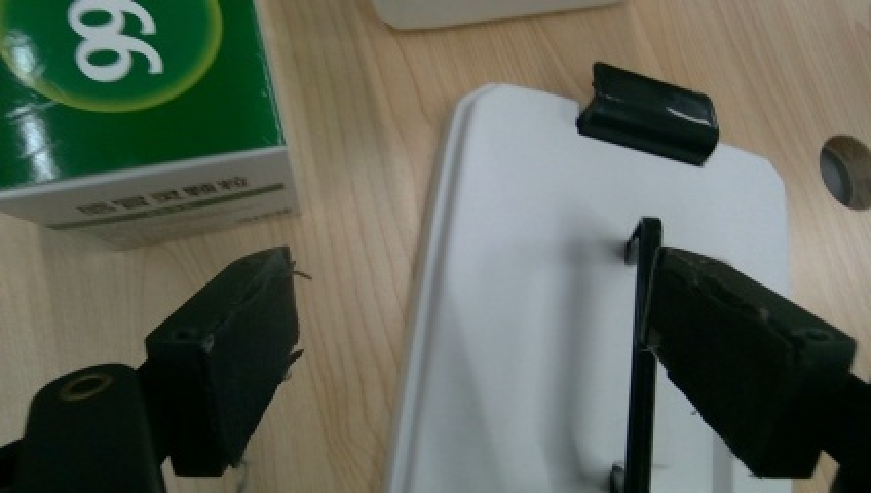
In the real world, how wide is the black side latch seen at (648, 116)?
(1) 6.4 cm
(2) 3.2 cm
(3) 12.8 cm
(2)
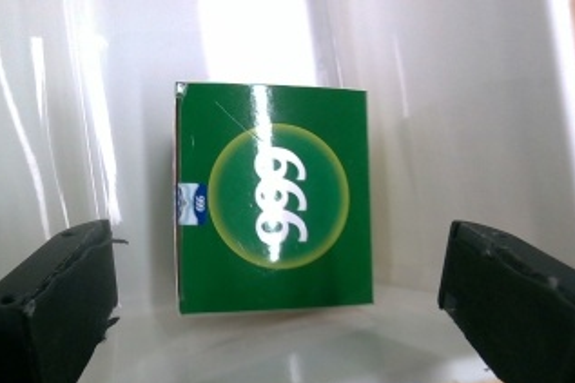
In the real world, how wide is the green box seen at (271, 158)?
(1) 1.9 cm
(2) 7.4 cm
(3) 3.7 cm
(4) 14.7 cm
(2)
